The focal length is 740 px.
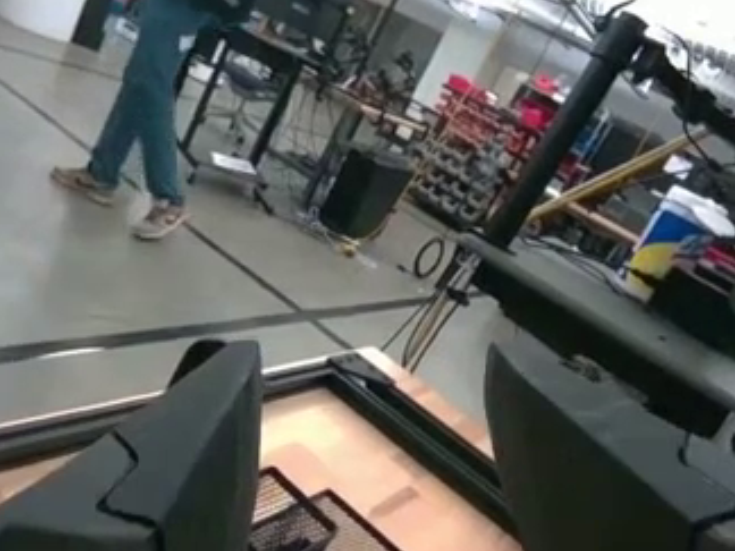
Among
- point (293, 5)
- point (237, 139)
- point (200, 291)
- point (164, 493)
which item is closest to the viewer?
point (164, 493)

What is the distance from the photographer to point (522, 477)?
96 millimetres

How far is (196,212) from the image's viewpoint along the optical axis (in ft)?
12.166

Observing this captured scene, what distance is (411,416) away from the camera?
0.778 meters

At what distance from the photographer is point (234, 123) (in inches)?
188.05

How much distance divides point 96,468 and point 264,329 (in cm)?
283.6

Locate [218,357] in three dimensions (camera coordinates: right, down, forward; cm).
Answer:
(-2.0, 1.1, 9.8)

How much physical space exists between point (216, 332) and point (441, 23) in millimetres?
3320

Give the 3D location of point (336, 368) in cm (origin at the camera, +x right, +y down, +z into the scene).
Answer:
(-3.5, 9.9, 78.9)

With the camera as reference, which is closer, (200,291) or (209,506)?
(209,506)

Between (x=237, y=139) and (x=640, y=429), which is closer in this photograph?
(x=640, y=429)

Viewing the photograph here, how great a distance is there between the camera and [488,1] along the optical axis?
4953 mm

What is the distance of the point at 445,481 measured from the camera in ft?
2.329

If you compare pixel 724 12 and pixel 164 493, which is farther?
pixel 724 12

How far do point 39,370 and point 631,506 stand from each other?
6.914ft

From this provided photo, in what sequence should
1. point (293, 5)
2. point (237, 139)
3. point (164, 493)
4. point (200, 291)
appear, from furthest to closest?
point (237, 139)
point (293, 5)
point (200, 291)
point (164, 493)

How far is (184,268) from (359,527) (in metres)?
2.569

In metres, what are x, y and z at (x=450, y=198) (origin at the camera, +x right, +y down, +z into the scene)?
(0.540, -0.517, 4.950)

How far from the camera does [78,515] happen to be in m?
0.058

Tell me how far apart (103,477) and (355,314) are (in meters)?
3.425

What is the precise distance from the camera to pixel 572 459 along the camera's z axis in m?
0.083

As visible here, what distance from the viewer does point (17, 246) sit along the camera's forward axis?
98.50 inches

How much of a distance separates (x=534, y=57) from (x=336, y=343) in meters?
2.883
